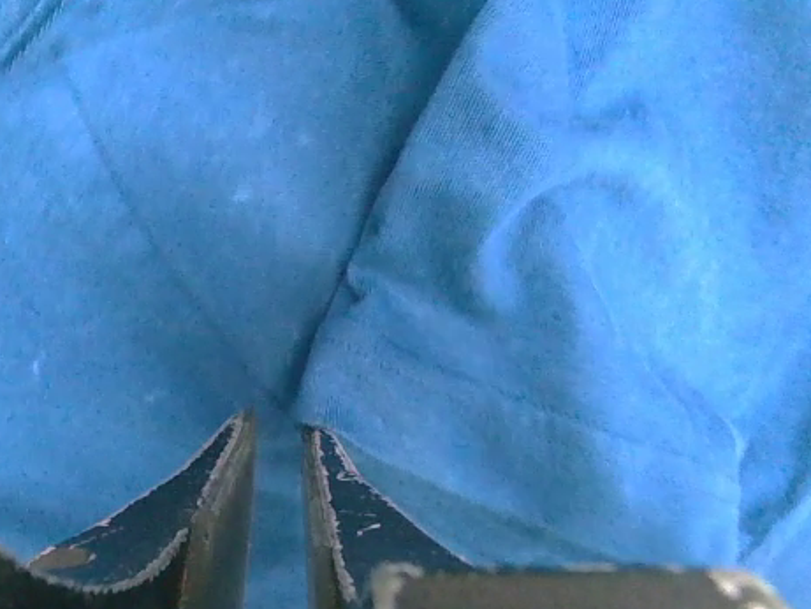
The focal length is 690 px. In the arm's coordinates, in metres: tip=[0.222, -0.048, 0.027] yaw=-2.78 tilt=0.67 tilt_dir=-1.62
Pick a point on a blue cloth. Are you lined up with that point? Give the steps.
Blue cloth: at (493, 201)
Where the gripper would land if lowered straight down: (264, 412)
Gap right in the picture ~ 0.043 m
Gap up in the picture ~ 0.049 m
Picture right, in the arm's axes = (cos(yaw), sin(yaw)) = (cos(-2.78), sin(-2.78)) = (-0.935, -0.354)
Picture up, in the arm's axes = (-sin(yaw), cos(yaw)) = (0.354, -0.935)
Move = gap right * picture right + gap up * picture up = 0.043 * (-0.935, -0.354) + 0.049 * (0.354, -0.935) = (-0.023, -0.061) m
Target = tip + move = (0.222, -0.048) + (-0.023, -0.061) = (0.199, -0.109) m
Distance to move = sqrt((-0.023)**2 + (-0.061)**2) = 0.065 m
Lined up (within 0.02 m)? 0.065 >= 0.02, so no
